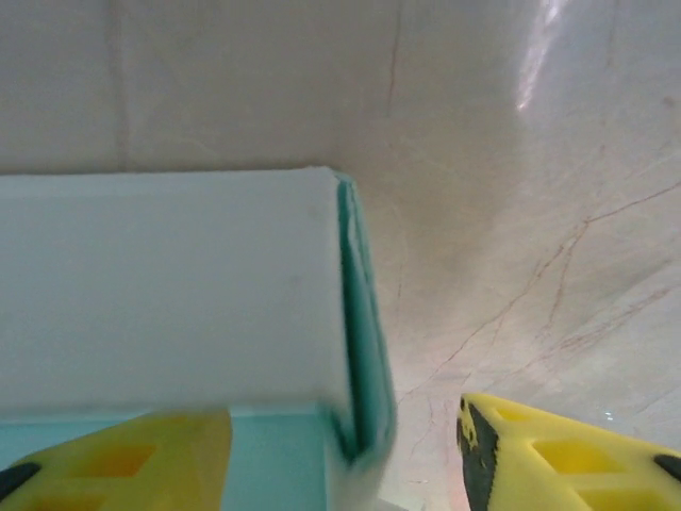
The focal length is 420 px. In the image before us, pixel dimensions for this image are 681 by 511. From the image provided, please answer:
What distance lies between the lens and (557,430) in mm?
71

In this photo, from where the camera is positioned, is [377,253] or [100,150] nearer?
[100,150]

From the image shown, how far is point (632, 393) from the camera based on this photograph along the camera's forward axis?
0.464ft

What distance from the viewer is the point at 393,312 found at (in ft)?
0.319

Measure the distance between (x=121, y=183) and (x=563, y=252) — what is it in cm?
8.2

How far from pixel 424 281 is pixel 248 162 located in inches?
1.77

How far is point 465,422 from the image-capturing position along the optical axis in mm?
88

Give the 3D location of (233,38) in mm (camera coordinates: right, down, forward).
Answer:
(-12, -26, 50)

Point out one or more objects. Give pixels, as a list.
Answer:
- side wall (361, 320)

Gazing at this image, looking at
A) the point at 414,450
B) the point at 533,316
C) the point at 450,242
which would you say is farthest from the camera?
the point at 414,450

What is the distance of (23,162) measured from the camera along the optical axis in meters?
0.062

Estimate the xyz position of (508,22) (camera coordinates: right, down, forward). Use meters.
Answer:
(0.021, -0.028, 0.050)

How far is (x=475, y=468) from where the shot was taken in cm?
8.2

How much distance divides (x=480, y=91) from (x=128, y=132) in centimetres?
4.9

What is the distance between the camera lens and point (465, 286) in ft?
0.298

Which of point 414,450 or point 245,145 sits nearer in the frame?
point 245,145

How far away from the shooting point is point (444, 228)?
0.251 ft

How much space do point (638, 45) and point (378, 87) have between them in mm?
33
